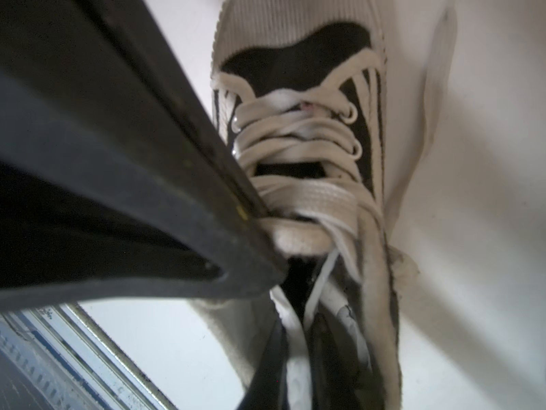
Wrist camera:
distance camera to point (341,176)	3 in
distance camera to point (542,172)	4 in
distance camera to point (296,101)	4 in
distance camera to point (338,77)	4 in
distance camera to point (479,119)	5 in
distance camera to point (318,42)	4 in
